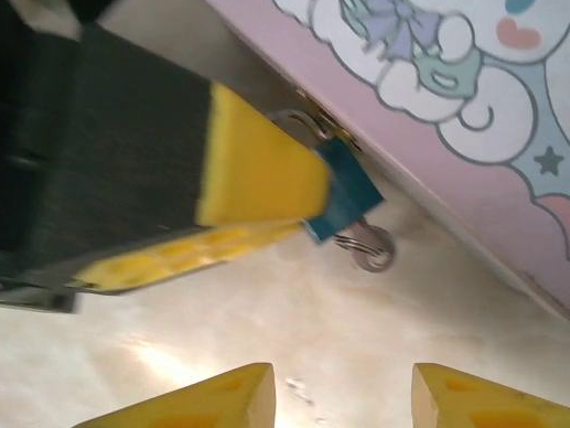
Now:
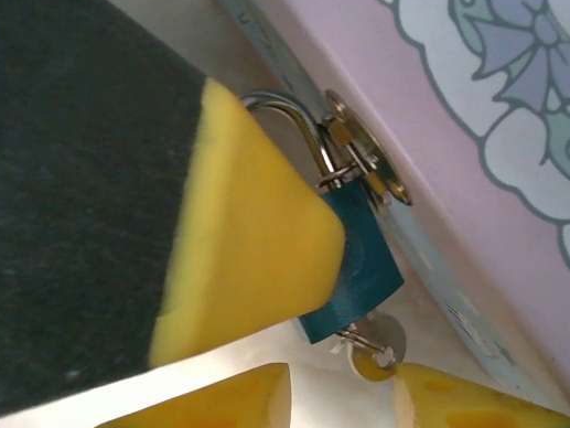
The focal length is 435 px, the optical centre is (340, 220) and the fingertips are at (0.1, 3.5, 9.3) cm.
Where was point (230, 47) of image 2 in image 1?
[255, 68]
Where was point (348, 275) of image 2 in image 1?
[337, 196]
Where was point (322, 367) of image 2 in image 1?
[354, 285]
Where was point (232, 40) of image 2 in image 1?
[255, 63]
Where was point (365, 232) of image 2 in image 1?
[349, 168]
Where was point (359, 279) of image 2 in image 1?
[346, 198]
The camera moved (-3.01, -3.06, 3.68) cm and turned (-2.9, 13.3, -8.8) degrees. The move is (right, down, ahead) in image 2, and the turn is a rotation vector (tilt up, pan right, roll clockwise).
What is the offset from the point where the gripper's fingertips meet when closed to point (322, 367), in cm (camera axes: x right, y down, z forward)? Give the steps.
In image 1: (354, 285)
Lens distortion: small
Without the rotation = (354, 285) rotated by (2.9, -13.3, 8.8) degrees = (244, 257)
Parallax in y = 257 − 367 = -110 px
Pixels from centre = 257 − 220 = 37 px
Depth = (focal length × move down − pixels from centre × move ahead) / parallax = (435 × (-3.06) − 37 × 3.68) / (-110) = (-1331.1 − 136.16) / (-110) = -1467.26 / (-110) = 13.3 cm
Right of the camera = (x − centre x) × depth / focal length = (322 − 340) × 13.3 / 435 = -0.6 cm
Down from the camera = (y − centre y) × depth / focal length = (367 − 220) × 13.3 / 435 = 4.5 cm
Offset = (right, down, depth) − fingertips = (-0.6, 4.5, 13.3) − (0.1, 3.5, 9.3) = (-0.7, 1.0, 4.0) cm
If I closed now, would that point be between the fingertips? no
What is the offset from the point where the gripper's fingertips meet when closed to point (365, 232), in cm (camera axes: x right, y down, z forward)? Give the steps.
In image 1: (349, 168)
Lens distortion: small
Without the rotation = (349, 168) rotated by (2.9, -13.3, 8.8) degrees = (257, 138)
Parallax in x = 257 − 365 = -108 px
Pixels from centre = 257 − 340 = -83 px
Depth = (focal length × move right − pixels from centre × move ahead) / parallax = (435 × (-3.01) − (-83) × 3.68) / (-108) = (-1309.35 − (-305.44)) / (-108) = -1003.91 / (-108) = 9.3 cm
Right of the camera = (x − centre x) × depth / focal length = (365 − 340) × 9.3 / 435 = 0.5 cm
Down from the camera = (y − centre y) × depth / focal length = (232 − 220) × 9.3 / 435 = 0.3 cm
Offset = (right, down, depth) − fingertips = (0.5, 0.3, 9.3) − (0.1, 3.5, 9.3) = (0.4, -3.2, 0.0) cm
If I closed now, would that point be between the fingertips? no
